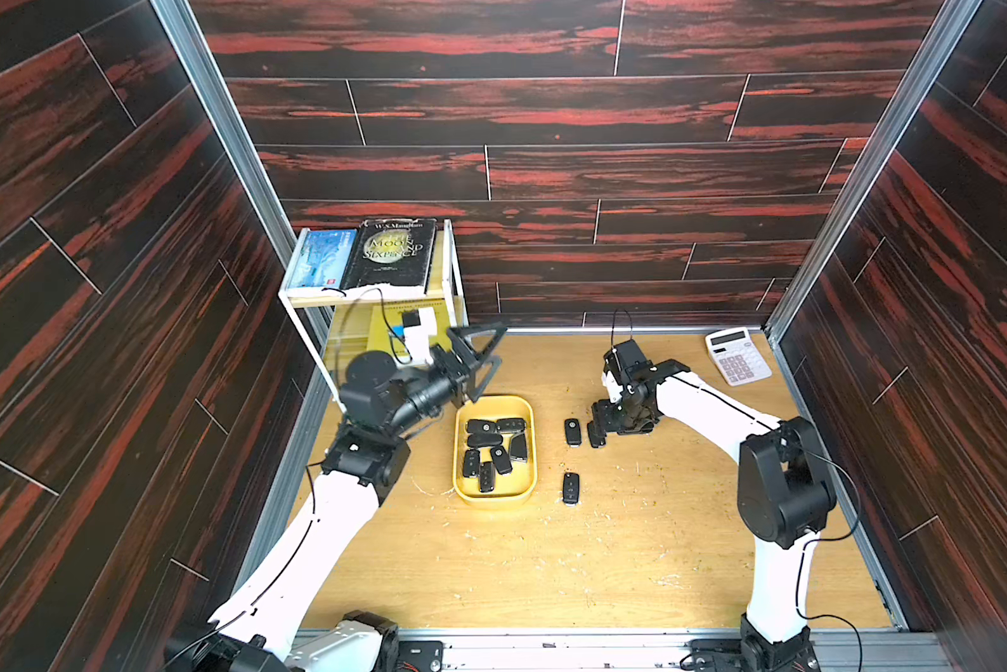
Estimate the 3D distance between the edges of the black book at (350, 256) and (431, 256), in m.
0.153
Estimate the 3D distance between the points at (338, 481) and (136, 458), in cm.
37.1
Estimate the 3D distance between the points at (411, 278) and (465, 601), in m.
0.582
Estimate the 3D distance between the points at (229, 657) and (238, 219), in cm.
78.4
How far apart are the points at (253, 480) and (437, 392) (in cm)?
58.1
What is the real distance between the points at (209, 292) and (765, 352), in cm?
121.1
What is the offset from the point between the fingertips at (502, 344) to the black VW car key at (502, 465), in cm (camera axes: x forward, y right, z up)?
30.5, -1.8, -23.1
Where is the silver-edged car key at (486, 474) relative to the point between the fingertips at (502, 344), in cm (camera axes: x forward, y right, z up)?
28.5, -4.9, -24.5
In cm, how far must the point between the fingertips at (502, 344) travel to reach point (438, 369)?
10.6
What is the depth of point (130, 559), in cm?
64.6
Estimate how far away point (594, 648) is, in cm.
78.5
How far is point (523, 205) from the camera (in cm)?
96.8
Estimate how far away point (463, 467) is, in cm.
97.0
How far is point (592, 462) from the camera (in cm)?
99.2
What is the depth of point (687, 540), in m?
0.886
